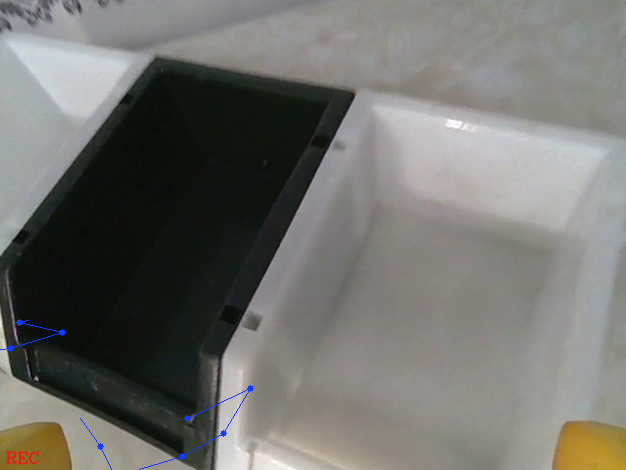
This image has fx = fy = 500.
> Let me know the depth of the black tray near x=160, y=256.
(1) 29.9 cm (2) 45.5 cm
(1)
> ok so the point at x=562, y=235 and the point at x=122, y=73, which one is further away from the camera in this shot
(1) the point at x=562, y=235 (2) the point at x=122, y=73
(2)
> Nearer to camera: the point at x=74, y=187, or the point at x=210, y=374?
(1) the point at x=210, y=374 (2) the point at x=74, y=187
(1)
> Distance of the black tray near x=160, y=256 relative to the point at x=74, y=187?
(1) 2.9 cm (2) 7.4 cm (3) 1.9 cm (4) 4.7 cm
(2)
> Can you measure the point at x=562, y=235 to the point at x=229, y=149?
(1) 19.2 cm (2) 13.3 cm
(1)
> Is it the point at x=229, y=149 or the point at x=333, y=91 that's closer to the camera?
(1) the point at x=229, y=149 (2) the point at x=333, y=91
(2)
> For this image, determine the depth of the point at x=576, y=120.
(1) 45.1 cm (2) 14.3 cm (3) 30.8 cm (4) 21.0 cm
(3)
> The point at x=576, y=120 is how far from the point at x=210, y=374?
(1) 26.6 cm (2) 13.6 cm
(1)
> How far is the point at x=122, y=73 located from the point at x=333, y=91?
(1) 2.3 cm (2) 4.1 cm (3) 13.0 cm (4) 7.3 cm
(3)
